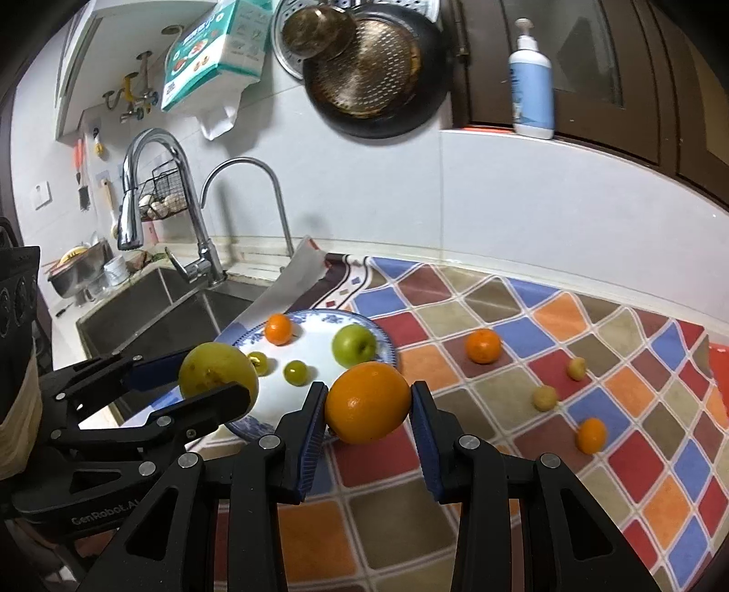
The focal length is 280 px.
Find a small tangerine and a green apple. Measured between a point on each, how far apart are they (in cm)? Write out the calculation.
Small tangerine: at (278, 329), depth ≈ 34.1 cm
Green apple: at (354, 345), depth ≈ 29.0 cm
Difference in the image plane ≈ 10.0 cm
Depth difference = 34.1 − 29.0 = 5.1 cm
Straight-line distance = √(difference in the image plane² + depth difference²) = √(10.0² + 5.1²) = 11.2 cm
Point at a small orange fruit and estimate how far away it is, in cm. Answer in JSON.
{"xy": [591, 436], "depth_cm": 17.5}
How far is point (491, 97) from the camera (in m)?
0.302
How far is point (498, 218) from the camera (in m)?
0.354
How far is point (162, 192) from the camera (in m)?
0.650
